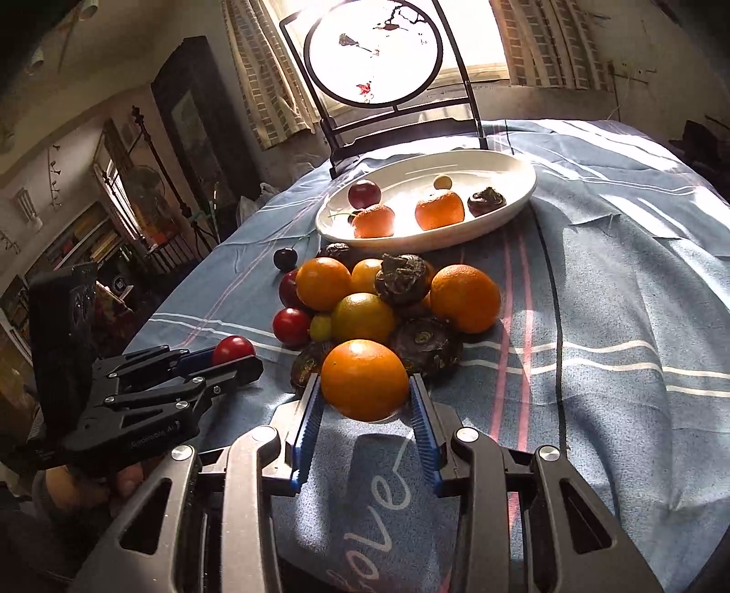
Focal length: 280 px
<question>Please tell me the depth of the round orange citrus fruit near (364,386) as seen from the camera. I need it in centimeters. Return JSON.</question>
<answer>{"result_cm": 10.7}</answer>
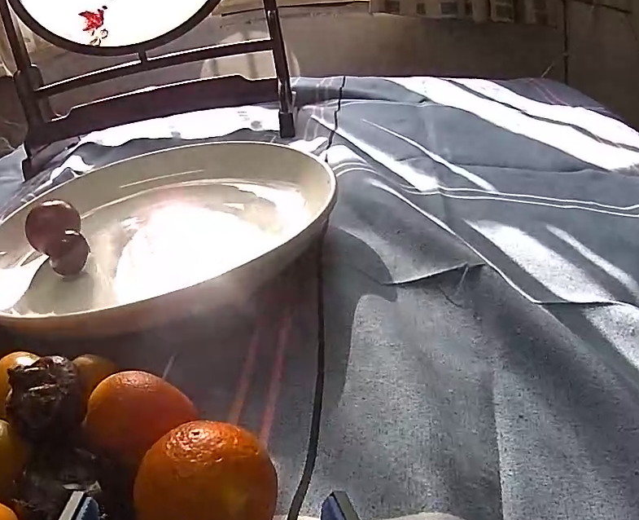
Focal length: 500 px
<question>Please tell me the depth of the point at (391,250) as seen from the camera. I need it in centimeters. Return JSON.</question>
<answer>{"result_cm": 29.9}</answer>
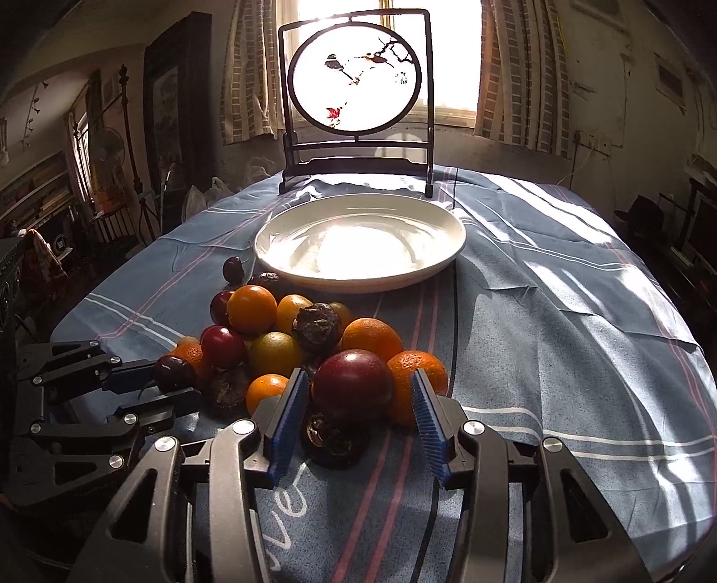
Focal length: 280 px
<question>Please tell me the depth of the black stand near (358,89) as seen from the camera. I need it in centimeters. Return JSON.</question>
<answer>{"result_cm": 48.1}</answer>
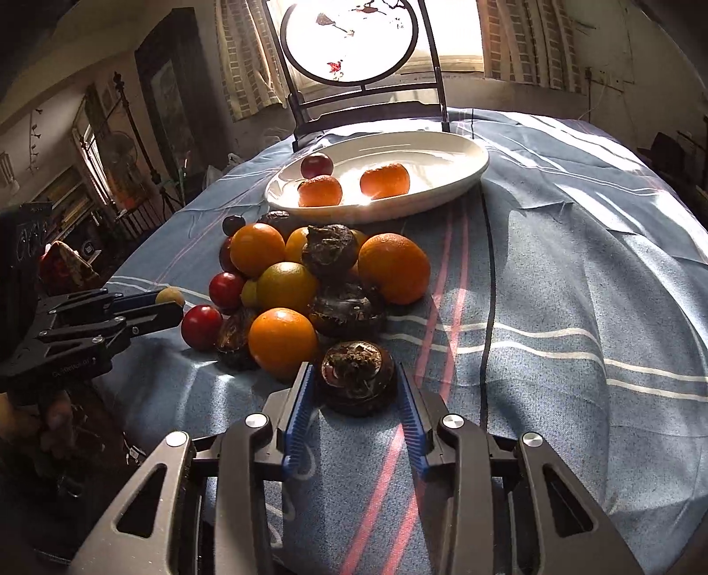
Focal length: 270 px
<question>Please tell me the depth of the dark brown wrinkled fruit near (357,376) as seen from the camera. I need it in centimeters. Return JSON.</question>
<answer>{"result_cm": 11.2}</answer>
